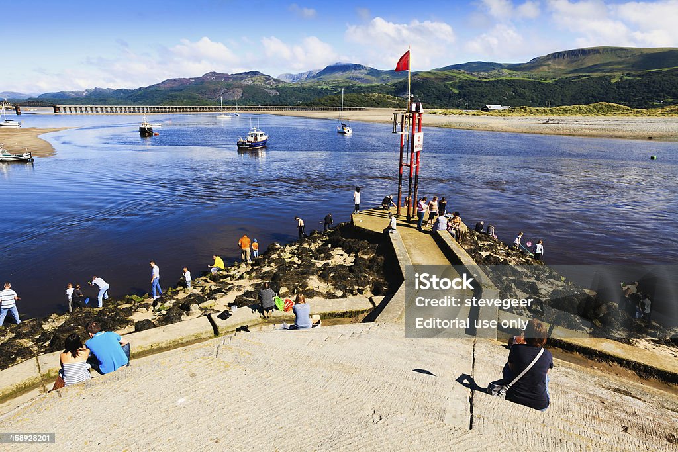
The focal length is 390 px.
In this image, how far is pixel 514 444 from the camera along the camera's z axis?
17.2ft

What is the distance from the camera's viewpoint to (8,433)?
5609mm

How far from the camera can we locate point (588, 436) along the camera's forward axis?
551 cm

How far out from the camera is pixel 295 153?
6197cm

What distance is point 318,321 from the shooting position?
1082 cm

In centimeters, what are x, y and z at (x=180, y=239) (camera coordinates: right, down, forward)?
(-933, 82, 2269)

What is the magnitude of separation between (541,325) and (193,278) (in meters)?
15.2

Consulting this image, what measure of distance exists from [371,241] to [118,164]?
42795mm

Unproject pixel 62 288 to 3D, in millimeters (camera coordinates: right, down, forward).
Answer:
(-11769, 2650, 16422)

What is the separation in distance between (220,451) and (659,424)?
6.84 m

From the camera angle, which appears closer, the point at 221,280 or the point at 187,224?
the point at 221,280

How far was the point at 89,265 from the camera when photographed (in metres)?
18.7

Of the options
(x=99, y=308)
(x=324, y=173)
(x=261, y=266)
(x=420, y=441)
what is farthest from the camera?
(x=324, y=173)

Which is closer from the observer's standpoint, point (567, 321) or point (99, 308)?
point (567, 321)

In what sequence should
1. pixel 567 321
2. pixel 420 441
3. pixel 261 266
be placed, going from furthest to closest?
1. pixel 261 266
2. pixel 567 321
3. pixel 420 441

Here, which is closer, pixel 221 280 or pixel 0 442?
pixel 0 442

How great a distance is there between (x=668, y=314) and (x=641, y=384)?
769cm

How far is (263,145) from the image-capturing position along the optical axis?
6506 centimetres

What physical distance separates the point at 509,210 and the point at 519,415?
26275 millimetres

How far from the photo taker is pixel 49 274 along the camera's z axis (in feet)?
57.7

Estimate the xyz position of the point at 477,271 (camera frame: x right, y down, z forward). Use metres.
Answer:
(4.65, 1.52, 12.98)

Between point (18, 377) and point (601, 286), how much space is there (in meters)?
19.6

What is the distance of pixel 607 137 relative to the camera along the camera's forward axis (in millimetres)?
79188
